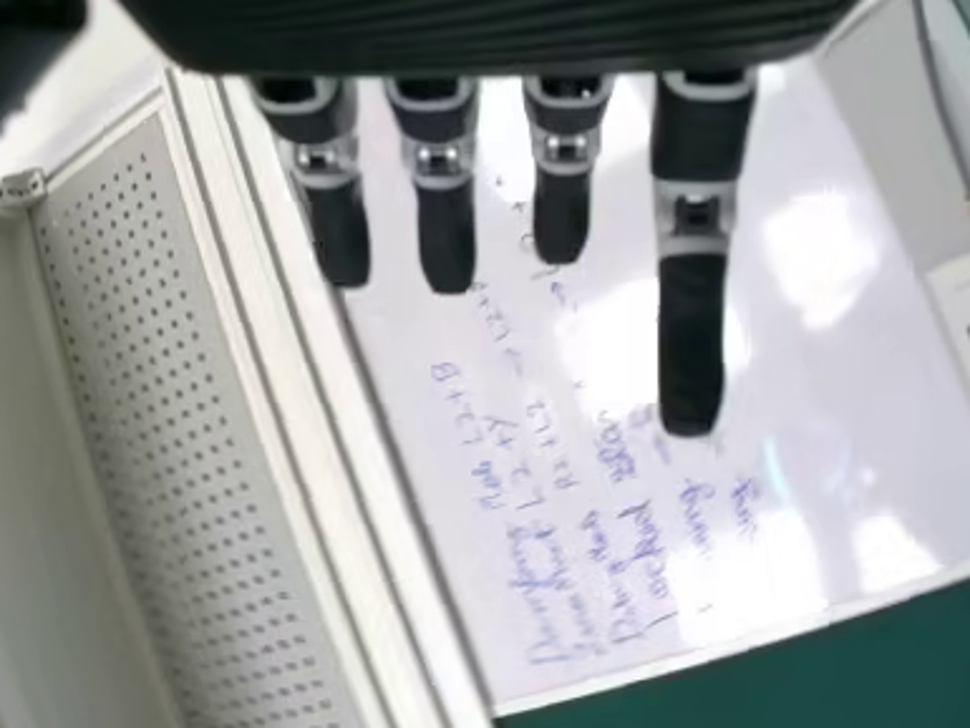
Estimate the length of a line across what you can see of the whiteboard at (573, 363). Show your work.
Actual size ≈ 32.8 cm
Opposite edges: (391, 431), (900, 244)
Size in pixels = √((900 - 391)² + (431 - 244)²) = 542 px
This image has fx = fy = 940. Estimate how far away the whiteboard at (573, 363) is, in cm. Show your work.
Distance = focal length × actual size / size in pixels = 940 × 32.8 / 542 = 56.9 cm
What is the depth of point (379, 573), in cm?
57.9
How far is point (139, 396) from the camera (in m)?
0.65
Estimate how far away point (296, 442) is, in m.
0.60
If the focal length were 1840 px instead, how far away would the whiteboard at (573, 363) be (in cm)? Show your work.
Distance = focal length × actual size / size in pixels = 1840 × 32.8 / 542 = 111.4 cm
